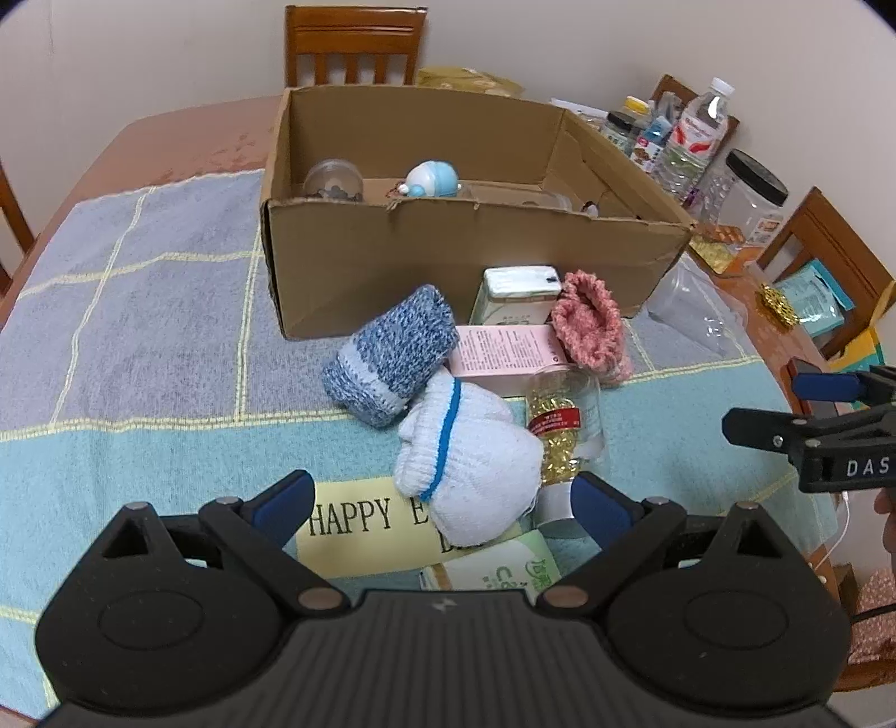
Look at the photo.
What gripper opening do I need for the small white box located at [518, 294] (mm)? Probably around 50 mm.
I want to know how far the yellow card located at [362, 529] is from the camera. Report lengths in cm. The camera is 20.4 cm from the yellow card located at [362, 529].
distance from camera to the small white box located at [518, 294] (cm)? Approximately 23.7 cm.
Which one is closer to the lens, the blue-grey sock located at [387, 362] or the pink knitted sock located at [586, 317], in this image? The blue-grey sock is nearer.
